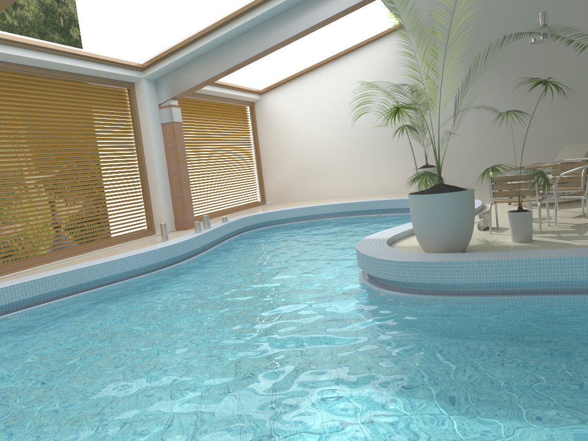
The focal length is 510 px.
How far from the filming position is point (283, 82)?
46.9 feet

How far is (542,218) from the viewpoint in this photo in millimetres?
6688

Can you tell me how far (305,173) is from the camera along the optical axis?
1458 cm

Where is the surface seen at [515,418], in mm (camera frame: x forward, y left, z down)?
(2478, -1080, 962)

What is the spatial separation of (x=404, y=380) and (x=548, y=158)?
36.1 ft

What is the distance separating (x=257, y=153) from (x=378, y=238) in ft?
30.3

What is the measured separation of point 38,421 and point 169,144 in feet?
25.6

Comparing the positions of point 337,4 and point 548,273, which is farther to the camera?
point 337,4

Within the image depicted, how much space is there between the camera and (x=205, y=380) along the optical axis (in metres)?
3.35

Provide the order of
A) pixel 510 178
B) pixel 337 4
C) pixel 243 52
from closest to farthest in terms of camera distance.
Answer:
pixel 510 178, pixel 337 4, pixel 243 52

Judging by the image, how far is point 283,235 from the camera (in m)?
9.87

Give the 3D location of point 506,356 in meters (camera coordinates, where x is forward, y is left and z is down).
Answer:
(3.20, -1.33, 0.86)

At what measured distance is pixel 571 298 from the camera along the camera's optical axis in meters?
4.18

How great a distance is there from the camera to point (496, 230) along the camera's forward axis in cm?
628

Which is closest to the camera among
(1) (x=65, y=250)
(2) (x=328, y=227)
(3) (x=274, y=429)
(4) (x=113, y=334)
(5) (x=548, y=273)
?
(3) (x=274, y=429)

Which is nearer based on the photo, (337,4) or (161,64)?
(337,4)

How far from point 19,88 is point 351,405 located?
7.41m

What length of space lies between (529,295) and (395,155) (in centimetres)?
954

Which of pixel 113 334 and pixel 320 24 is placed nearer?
pixel 113 334

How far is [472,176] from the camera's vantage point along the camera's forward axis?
12950 millimetres

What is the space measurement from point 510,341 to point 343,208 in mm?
8428

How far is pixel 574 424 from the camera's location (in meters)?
2.37

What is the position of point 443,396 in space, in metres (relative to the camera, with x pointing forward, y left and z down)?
(2.78, -0.82, 0.96)
